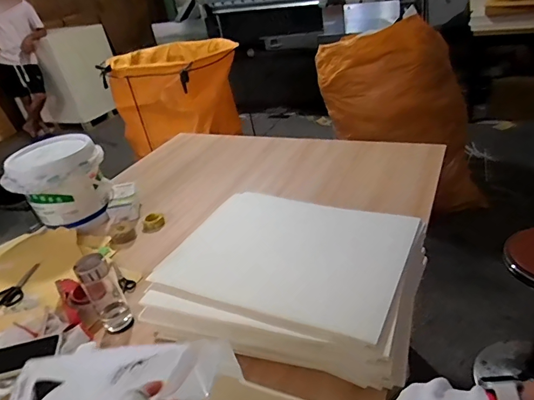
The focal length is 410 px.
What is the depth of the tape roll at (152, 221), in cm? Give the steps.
Opposite edges: (142, 223), (165, 223)
Actual span ≈ 7.2 cm
Span in the image = 165 - 142 = 23 px
Distance = focal length · actual span / span in the image = 410 · 7.2 / 23 = 128.3 cm
